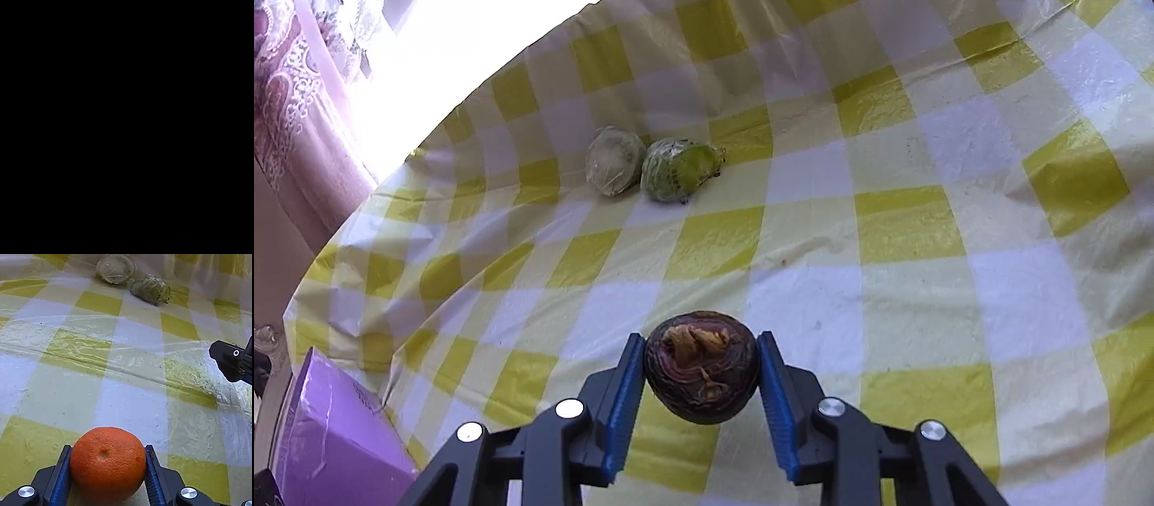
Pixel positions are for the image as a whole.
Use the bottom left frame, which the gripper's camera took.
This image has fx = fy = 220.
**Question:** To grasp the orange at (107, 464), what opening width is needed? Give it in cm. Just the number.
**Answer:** 3.8

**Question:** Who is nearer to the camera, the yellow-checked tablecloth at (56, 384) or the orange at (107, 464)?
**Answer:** orange

